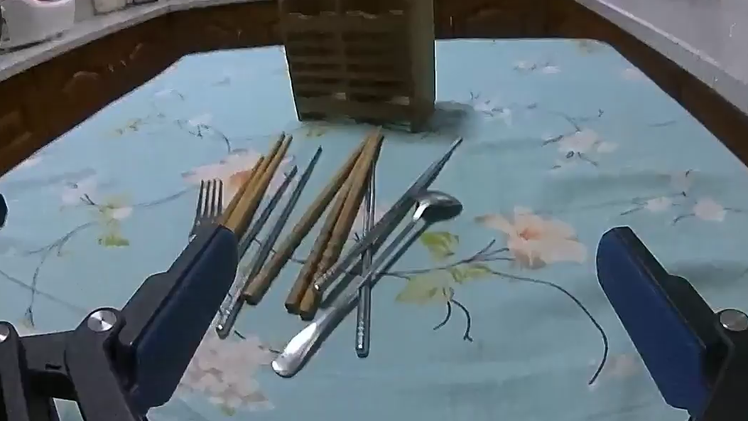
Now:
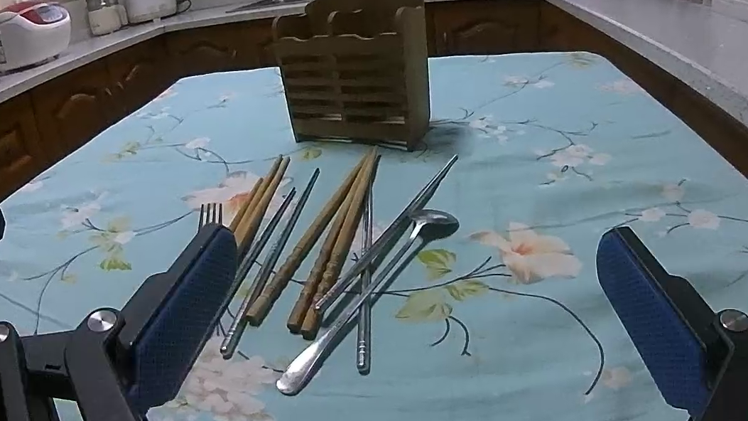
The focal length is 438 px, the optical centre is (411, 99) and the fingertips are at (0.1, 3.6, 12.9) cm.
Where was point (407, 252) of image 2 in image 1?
[409, 233]
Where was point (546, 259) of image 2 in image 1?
[551, 245]
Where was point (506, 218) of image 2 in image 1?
[511, 202]
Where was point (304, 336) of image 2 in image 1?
[302, 316]
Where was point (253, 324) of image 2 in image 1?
[250, 303]
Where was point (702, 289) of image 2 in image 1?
[704, 287]
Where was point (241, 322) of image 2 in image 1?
[238, 300]
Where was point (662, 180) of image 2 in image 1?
[669, 169]
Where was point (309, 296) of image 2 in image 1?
[308, 275]
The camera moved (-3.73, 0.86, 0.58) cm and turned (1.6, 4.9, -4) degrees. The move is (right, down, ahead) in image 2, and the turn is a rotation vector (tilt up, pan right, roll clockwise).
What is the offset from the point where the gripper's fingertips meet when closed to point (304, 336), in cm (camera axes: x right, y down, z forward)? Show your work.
Same point in image 1: (302, 316)
Lens distortion: too large to triangulate
Estimated depth ≈ 19.8 cm
Right of the camera ≈ -5.6 cm
Down from the camera ≈ 12.2 cm
Offset = (right, down, depth) - fingertips = (-5.6, 12.2, 19.8) - (0.1, 3.6, 12.9) = (-5.7, 8.6, 6.9) cm
Between the fingers? no
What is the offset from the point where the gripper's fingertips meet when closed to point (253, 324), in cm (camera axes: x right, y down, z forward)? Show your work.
Same point in image 1: (250, 303)
Lens distortion: too large to triangulate
Estimated depth ≈ 20.6 cm
Right of the camera ≈ -8.7 cm
Down from the camera ≈ 12.3 cm
Offset = (right, down, depth) - fingertips = (-8.7, 12.3, 20.6) - (0.1, 3.6, 12.9) = (-8.8, 8.7, 7.7) cm
Between the fingers? no
